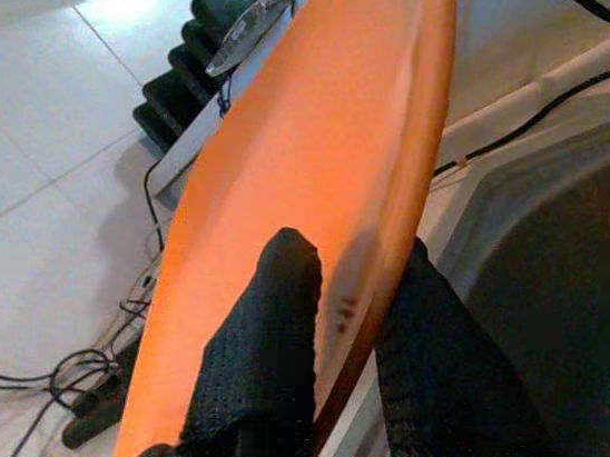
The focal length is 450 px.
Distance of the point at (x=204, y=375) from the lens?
Approximately 6.6 centimeters.

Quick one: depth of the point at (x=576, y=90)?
36.1 centimeters, roughly.

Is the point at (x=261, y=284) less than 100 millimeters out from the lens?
Yes

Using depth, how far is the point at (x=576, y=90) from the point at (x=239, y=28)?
Just about 32.6 centimeters.

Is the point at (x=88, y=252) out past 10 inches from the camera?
Yes

